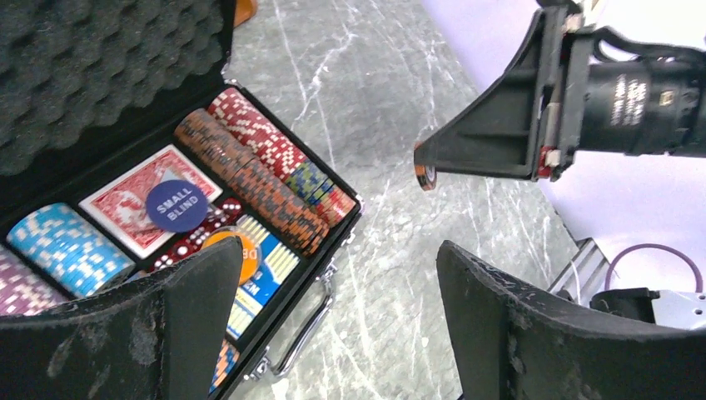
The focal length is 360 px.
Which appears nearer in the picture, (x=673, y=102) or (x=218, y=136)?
(x=673, y=102)

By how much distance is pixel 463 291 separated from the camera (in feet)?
0.366

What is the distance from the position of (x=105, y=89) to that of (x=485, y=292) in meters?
0.304

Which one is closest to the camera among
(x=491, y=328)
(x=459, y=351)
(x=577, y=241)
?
(x=491, y=328)

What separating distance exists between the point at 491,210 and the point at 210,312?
536 millimetres

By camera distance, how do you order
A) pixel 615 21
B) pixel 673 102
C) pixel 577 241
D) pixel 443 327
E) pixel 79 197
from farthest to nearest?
pixel 577 241
pixel 615 21
pixel 443 327
pixel 79 197
pixel 673 102

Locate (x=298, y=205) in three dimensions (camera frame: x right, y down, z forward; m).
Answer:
(-0.052, 0.003, 0.347)

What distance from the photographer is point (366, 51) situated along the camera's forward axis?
582 mm

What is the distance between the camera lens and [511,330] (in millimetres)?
78

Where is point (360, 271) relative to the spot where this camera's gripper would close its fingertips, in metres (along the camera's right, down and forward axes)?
(0.015, 0.061, 0.260)

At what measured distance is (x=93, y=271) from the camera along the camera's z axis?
0.803 feet

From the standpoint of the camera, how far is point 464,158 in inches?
9.67

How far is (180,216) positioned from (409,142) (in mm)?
351

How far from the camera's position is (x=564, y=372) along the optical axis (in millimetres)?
59

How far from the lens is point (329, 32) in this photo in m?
0.554

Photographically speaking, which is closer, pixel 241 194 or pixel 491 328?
pixel 491 328

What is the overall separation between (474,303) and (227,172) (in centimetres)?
28.2

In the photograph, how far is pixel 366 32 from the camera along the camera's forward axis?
1.976 ft

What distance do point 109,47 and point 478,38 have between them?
0.688 m

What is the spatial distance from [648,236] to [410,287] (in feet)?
1.649

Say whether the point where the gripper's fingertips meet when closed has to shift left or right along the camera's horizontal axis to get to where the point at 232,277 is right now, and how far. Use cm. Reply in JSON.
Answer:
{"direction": "left", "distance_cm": 4.0}

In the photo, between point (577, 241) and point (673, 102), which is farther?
point (577, 241)

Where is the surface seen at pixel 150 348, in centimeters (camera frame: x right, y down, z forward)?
(-4.7, 3.4, 8.3)

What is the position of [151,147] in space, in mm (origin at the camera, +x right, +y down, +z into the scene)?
(-178, -48, 318)

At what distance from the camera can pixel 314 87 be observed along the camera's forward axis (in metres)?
0.490

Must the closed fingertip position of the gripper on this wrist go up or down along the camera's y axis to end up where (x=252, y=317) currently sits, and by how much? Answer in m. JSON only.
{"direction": "down", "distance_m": 0.079}

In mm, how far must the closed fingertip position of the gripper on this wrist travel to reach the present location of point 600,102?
184
